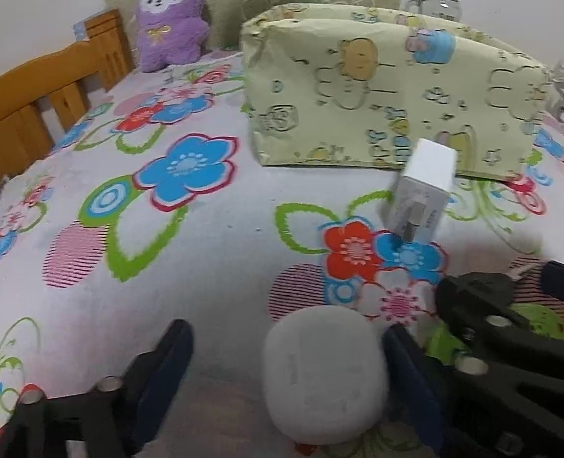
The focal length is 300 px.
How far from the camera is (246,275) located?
147mm

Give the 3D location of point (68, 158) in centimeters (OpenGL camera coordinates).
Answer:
(-23.5, 8.1, -26.4)

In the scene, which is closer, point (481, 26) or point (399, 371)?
point (399, 371)

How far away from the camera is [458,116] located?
0.150m

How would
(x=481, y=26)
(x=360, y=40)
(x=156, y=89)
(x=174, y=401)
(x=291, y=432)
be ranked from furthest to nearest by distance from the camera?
1. (x=481, y=26)
2. (x=156, y=89)
3. (x=360, y=40)
4. (x=174, y=401)
5. (x=291, y=432)

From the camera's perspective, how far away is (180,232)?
0.560ft

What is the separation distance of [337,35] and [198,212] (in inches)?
5.12

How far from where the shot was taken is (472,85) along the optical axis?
134 millimetres

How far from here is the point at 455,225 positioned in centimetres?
15.9

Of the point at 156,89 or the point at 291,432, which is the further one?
the point at 156,89

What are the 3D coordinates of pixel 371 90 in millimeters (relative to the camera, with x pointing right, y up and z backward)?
(50, 78, -150)

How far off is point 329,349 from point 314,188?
0.369 feet

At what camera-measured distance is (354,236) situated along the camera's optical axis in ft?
0.522

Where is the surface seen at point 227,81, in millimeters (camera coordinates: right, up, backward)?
(-70, 190, -350)

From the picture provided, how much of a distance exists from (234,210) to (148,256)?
0.191 feet

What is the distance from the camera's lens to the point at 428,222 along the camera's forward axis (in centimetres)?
14.1

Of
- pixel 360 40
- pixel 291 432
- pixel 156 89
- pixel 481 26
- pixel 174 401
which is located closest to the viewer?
pixel 291 432

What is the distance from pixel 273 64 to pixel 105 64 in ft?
1.797

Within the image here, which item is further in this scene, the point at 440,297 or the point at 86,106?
the point at 86,106

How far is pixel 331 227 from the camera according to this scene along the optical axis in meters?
0.165

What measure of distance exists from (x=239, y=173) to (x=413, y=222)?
12.0cm

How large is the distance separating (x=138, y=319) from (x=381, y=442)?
123 millimetres

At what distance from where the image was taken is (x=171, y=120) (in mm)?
282
